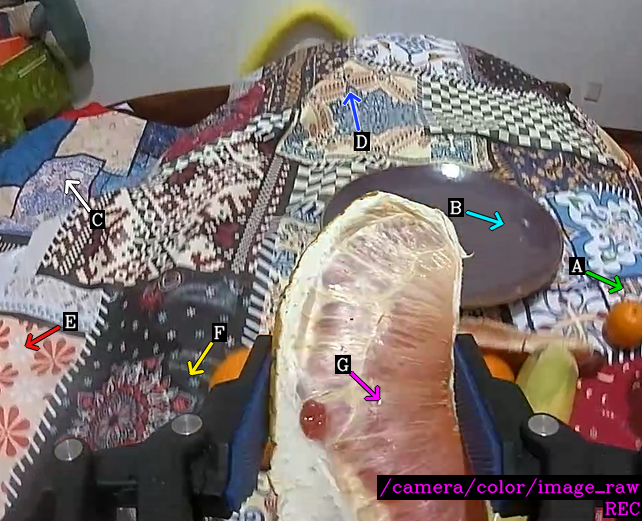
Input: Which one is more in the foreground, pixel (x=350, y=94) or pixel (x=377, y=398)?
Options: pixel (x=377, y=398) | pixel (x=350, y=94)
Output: pixel (x=377, y=398)
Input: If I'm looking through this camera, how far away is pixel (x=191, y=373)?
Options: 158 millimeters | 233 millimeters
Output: 233 millimeters
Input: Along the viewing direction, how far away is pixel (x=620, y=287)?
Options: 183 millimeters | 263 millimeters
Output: 263 millimeters
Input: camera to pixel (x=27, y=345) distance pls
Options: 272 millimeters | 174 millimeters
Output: 272 millimeters
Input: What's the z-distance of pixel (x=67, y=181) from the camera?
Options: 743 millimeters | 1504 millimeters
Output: 743 millimeters
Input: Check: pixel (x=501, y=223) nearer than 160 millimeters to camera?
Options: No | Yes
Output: No
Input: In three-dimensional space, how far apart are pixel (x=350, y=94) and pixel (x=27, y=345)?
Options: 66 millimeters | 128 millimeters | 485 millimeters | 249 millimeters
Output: 485 millimeters
